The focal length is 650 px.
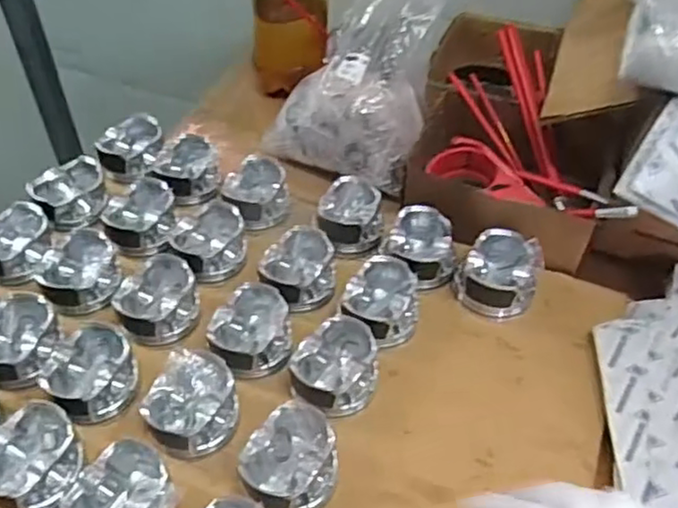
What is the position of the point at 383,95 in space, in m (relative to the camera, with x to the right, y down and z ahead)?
(0.050, -0.183, 0.774)

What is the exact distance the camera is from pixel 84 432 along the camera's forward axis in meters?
0.55

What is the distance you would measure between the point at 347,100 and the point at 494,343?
32.5 centimetres

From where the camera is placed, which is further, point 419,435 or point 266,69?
point 266,69

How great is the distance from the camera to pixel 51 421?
52.4 cm

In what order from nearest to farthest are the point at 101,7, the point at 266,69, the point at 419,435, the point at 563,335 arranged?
the point at 419,435 < the point at 563,335 < the point at 266,69 < the point at 101,7

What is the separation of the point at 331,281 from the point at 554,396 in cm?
23.7

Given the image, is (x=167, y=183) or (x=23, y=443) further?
(x=167, y=183)

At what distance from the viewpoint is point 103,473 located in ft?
1.61

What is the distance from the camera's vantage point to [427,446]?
56.5 centimetres

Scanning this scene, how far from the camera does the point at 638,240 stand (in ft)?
2.32

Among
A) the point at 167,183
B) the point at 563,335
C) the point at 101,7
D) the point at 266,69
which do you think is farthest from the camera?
the point at 101,7

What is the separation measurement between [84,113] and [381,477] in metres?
1.18

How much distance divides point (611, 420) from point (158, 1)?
1.16 metres

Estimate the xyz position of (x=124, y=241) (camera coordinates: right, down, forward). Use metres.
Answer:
(-0.233, -0.013, 0.697)

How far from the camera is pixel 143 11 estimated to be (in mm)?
1331

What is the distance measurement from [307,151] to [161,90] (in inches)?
29.67

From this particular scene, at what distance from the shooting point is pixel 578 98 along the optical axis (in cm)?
66.3

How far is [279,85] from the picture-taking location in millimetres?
939

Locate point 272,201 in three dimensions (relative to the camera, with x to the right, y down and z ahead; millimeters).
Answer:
(-76, -58, 738)

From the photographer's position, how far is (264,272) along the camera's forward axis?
65.2cm

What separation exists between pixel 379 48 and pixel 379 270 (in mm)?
271

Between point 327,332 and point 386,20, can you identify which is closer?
point 327,332
